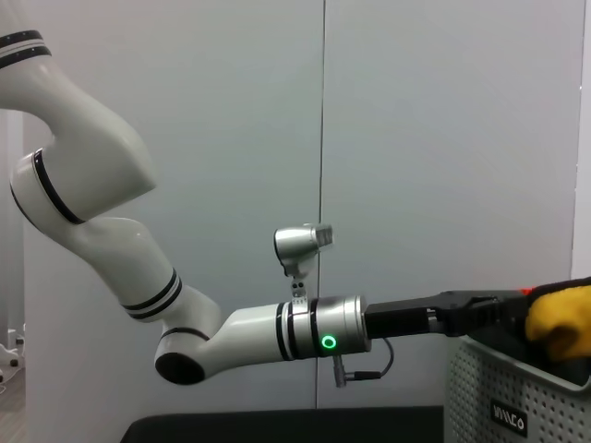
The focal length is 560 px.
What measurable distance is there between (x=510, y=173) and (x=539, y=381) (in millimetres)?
438

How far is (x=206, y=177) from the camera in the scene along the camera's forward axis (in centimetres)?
76.8

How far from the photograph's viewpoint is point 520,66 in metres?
0.828

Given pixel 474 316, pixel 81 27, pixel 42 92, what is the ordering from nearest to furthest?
pixel 42 92 < pixel 474 316 < pixel 81 27

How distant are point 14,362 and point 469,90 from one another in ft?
10.729

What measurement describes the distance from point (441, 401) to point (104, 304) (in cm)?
49.8

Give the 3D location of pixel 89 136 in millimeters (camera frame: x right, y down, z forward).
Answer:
(-165, -68, 439)

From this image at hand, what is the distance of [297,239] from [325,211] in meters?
0.251

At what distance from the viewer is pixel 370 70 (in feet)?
2.605

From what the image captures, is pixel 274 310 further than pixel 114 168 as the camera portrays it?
Yes

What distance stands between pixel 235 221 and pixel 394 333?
0.324 m

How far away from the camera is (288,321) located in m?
0.540

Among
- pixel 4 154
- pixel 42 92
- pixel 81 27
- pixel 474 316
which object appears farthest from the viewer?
pixel 4 154

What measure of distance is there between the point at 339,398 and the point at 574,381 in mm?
406

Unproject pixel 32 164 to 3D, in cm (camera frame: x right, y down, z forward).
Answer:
(-21.4, -4.6, 44.9)

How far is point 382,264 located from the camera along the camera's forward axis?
81.3cm

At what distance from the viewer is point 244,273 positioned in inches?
30.83

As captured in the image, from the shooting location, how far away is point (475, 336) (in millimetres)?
582

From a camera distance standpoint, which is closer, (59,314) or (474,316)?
(474,316)

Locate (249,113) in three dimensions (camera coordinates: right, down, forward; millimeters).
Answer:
(-72, -151, 772)

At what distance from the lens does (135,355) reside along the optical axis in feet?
2.498

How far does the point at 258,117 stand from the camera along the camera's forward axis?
2.540ft

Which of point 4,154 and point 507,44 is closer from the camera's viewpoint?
point 507,44
